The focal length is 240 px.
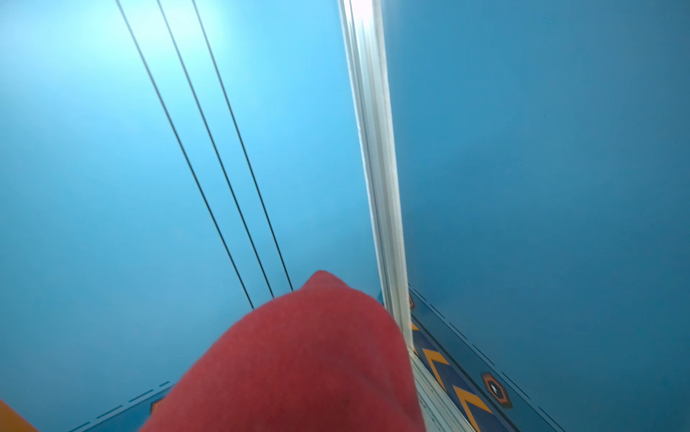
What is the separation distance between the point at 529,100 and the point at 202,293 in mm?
459

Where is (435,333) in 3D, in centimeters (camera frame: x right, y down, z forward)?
(18.3, 21.4, 44.7)

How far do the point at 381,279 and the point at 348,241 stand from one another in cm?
12.7

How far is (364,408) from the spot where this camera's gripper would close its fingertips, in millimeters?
35

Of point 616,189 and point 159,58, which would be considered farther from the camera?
point 159,58

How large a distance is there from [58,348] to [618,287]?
0.616 metres

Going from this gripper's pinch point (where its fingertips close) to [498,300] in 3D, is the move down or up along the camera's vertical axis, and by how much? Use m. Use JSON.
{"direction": "down", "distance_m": 0.050}

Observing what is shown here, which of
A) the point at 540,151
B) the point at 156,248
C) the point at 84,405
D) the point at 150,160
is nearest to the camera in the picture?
the point at 540,151

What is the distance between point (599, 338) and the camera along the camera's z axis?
0.200 meters

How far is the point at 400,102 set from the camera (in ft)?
1.091

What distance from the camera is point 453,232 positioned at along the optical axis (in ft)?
1.048

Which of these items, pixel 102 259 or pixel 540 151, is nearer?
pixel 540 151

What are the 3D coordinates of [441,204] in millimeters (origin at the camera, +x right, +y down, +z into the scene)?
(140, -7, 323)

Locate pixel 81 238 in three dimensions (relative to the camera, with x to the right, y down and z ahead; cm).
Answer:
(-31.9, 3.4, 30.1)

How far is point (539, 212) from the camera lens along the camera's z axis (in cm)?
21.0

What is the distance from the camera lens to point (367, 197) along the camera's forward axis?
1.460ft

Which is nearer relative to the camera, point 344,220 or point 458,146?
point 458,146

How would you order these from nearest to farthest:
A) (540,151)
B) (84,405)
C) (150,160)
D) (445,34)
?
(540,151) → (445,34) → (150,160) → (84,405)

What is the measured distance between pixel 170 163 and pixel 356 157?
0.269 metres

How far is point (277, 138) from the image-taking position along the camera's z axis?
13.92 inches

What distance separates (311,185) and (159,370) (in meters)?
0.375

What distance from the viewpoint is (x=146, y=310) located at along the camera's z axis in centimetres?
35.7

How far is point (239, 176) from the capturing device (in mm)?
350

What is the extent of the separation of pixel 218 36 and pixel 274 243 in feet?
0.901

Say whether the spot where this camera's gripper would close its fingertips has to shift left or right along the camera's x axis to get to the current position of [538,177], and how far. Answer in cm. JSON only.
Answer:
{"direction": "right", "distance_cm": 17.0}

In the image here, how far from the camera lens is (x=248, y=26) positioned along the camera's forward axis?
0.301m

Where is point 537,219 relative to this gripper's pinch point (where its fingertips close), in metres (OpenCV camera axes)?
(0.179, -0.042, 0.120)
